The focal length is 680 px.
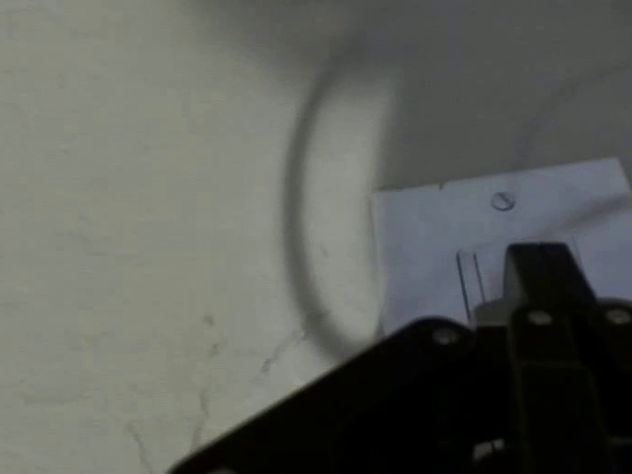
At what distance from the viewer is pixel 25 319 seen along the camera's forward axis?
0.213 metres

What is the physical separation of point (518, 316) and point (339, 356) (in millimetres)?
68

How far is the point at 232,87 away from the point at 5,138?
8.3 centimetres

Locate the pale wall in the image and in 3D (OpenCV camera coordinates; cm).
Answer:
(59, 174), at (-8.7, -2.2, 25.0)

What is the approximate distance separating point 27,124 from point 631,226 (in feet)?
0.717

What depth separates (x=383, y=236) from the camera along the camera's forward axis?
7.99 inches

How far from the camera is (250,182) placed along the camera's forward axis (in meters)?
0.231

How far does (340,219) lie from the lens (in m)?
0.213

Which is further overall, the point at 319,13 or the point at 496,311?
the point at 319,13

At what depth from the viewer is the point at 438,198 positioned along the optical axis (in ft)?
0.676

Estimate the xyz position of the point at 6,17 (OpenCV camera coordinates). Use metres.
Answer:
(-0.134, -0.097, 0.322)

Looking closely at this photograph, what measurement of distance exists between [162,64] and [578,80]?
161 mm

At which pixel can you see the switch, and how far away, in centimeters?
[423, 242], 19.7 centimeters

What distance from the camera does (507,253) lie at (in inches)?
6.33

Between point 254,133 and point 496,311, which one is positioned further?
point 254,133

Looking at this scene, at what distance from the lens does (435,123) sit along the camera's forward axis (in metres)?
0.231

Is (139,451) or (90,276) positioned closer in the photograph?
(139,451)

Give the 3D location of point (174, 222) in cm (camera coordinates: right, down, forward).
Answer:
(-4.4, -0.5, 22.5)

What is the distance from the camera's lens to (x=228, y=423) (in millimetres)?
178
